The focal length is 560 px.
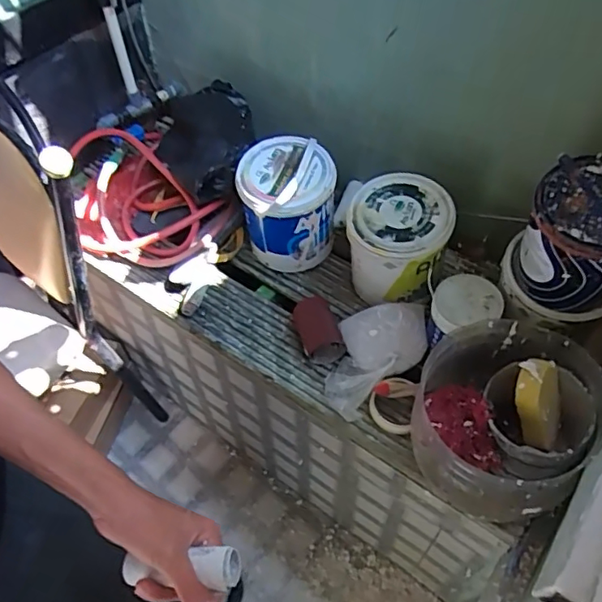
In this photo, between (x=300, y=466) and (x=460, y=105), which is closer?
(x=460, y=105)

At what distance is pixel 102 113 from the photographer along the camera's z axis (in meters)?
1.220

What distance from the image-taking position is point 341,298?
1081mm

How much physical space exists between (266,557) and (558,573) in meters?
0.861

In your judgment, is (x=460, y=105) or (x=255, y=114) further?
(x=255, y=114)

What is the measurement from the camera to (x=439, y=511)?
91.1 cm

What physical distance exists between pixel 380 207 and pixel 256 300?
30.7 centimetres

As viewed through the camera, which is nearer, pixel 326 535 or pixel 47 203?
pixel 47 203

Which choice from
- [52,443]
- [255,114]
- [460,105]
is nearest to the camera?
[52,443]

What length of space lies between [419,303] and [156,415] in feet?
2.655

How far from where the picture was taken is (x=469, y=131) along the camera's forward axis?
1030 millimetres

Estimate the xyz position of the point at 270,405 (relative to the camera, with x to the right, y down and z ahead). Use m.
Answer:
(-0.057, 0.197, 1.059)

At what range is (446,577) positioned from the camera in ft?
3.650

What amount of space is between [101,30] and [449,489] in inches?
41.59

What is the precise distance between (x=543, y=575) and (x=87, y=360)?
1096mm

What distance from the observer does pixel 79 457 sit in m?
0.457

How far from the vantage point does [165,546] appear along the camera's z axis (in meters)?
0.451

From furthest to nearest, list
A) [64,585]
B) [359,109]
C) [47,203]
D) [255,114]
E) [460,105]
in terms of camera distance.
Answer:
1. [255,114]
2. [359,109]
3. [460,105]
4. [47,203]
5. [64,585]

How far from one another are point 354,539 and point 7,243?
38.69 inches

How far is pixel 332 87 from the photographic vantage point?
1114 mm

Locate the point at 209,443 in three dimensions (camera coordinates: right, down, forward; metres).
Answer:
(-0.237, 0.369, 1.453)

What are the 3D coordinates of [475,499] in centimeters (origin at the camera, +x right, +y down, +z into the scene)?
(23.1, 26.2, 73.9)

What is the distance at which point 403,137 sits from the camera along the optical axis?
109.6 cm
